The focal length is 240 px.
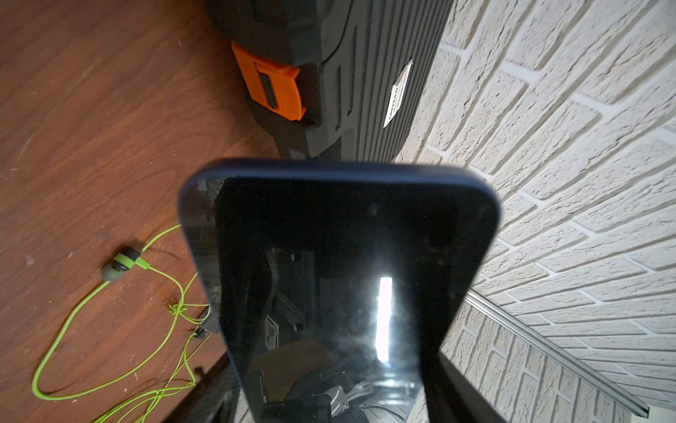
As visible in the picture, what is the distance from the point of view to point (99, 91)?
0.121 metres

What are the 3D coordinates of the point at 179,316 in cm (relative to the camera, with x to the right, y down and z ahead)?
(-17.8, 10.7, 27.4)

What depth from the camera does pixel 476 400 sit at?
6.4 cm

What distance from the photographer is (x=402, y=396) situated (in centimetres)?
8.7

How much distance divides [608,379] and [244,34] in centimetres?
106.2

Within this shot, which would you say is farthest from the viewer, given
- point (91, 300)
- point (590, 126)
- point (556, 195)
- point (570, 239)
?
point (570, 239)

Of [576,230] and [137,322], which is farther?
[576,230]

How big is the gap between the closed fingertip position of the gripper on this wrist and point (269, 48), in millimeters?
141

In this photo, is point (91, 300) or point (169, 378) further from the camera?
point (169, 378)

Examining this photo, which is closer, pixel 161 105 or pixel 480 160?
pixel 161 105

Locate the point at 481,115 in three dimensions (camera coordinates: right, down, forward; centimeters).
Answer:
(24.4, -15.8, 38.9)

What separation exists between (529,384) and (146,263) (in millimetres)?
905

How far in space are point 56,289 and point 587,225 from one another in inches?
26.11

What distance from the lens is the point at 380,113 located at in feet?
0.878

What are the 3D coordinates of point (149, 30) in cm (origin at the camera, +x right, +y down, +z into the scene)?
(-9.7, -9.3, 12.5)

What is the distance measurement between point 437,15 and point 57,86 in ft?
1.075

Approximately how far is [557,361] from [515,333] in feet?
0.401

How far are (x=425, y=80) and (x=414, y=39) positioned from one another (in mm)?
138

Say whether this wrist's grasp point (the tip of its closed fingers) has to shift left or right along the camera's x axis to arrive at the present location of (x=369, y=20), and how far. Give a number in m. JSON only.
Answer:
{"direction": "right", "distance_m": 0.024}

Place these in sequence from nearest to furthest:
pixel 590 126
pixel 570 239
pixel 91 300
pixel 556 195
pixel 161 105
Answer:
pixel 161 105 → pixel 91 300 → pixel 590 126 → pixel 556 195 → pixel 570 239

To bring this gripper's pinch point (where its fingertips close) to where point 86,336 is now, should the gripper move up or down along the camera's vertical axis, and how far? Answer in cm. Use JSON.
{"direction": "down", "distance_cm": 3.7}

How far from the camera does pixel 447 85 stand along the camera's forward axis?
39.3cm

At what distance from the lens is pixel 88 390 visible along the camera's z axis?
0.701 ft

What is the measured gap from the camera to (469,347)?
66.8 cm

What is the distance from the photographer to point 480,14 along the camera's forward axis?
31.3 cm

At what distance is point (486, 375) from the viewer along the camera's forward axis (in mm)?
639

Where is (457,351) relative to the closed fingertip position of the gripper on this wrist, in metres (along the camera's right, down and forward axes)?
(0.348, 0.301, 0.565)
